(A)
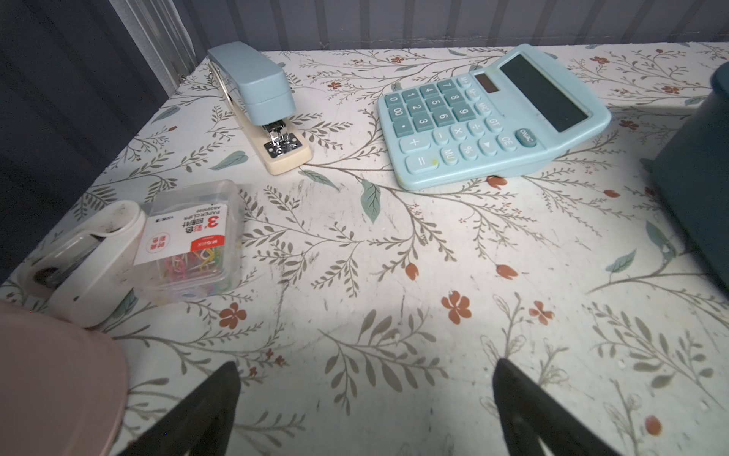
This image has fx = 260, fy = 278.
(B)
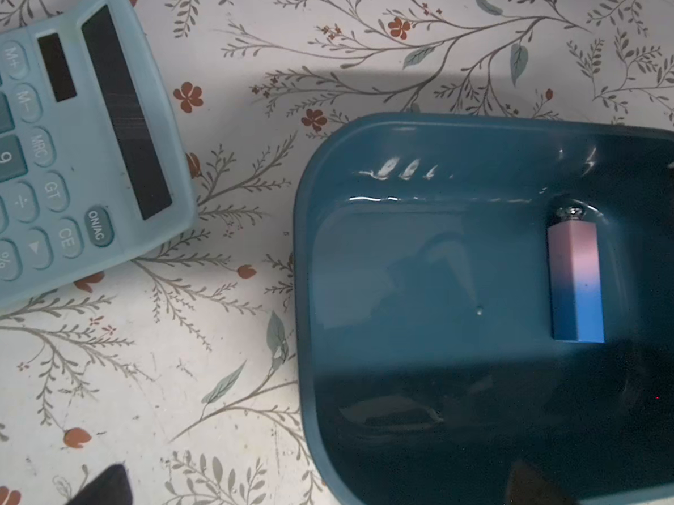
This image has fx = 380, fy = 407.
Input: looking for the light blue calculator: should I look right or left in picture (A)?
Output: right
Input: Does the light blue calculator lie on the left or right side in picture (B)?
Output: left
